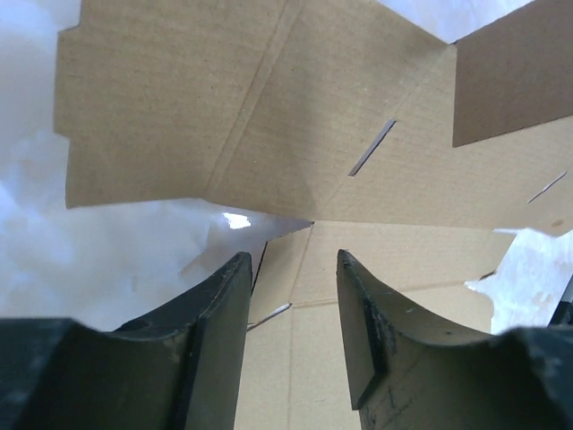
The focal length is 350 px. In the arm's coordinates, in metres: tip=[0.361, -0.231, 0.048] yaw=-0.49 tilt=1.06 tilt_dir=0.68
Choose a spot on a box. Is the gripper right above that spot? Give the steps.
Box: at (327, 112)
Where the gripper would land: (261, 257)
Gap right in the image ≈ -0.006 m, after correcting for the viewing angle (in raw pixels, the point is right of the landing spot)
Gap up in the image ≈ 0.054 m
Image right, in the arm's axes = (cos(yaw), sin(yaw)) = (cos(-0.49), sin(-0.49)) = (0.882, -0.471)
Image up, in the arm's axes = (-sin(yaw), cos(yaw)) = (0.471, 0.882)
Move = gap right · image right + gap up · image up = -0.006 · (0.882, -0.471) + 0.054 · (0.471, 0.882) = (0.020, 0.050) m
Target = tip + move = (0.361, -0.231) + (0.020, 0.050) = (0.381, -0.181) m
Distance to move = √(0.020² + 0.050²) = 0.054 m
Lined up (within 0.02 m)? 0.054 ≥ 0.02, so no
